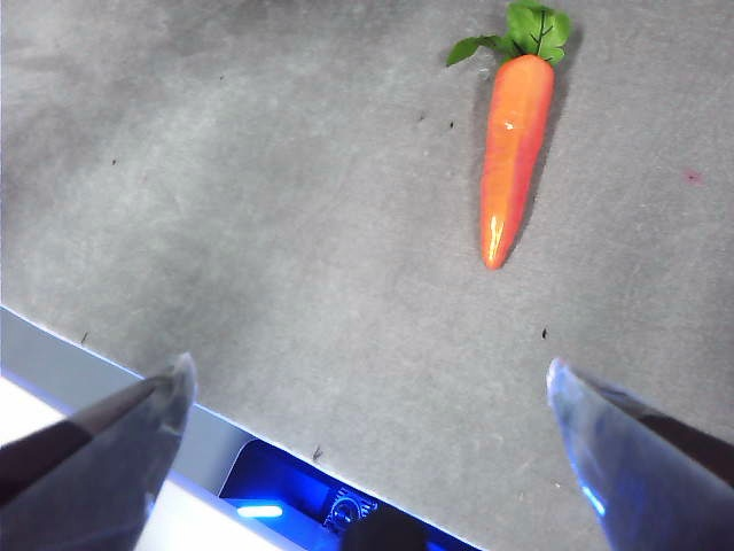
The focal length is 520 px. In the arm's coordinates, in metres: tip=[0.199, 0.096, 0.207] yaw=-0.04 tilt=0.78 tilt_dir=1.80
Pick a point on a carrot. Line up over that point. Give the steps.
Carrot: pixel (539, 29)
Where the gripper would land: (454, 436)
Error right in the picture ≈ 0.073 m
Error up in the picture ≈ 0.255 m
Picture right, in the arm's axes = (cos(yaw), sin(yaw)) = (cos(-0.04), sin(-0.04)) = (0.999, -0.040)
Picture up, in the arm's axes = (-sin(yaw), cos(yaw)) = (0.040, 0.999)
Move = error right · picture right + error up · picture up = 0.073 · (0.999, -0.040) + 0.255 · (0.040, 0.999) = (0.083, 0.252) m
Goal = tip + move = (0.199, 0.096) + (0.083, 0.252) = (0.282, 0.348) m
Length of the move = √(0.083² + 0.252²) = 0.265 m
Already lined up (within 0.02 m)? 0.265 ≥ 0.02, so no
